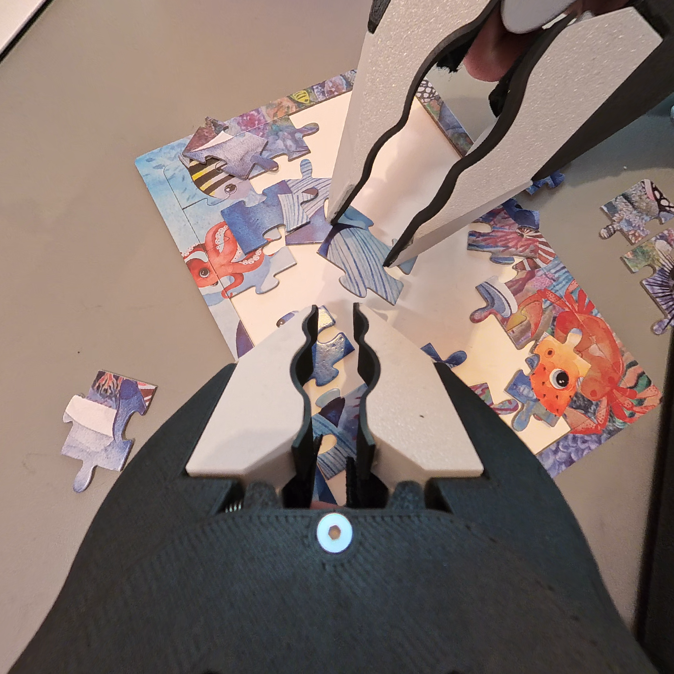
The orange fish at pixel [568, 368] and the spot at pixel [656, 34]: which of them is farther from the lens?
the orange fish at pixel [568, 368]
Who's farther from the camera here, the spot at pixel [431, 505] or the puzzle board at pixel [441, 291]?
the puzzle board at pixel [441, 291]
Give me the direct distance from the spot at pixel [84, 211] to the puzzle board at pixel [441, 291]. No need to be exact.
0.23 m
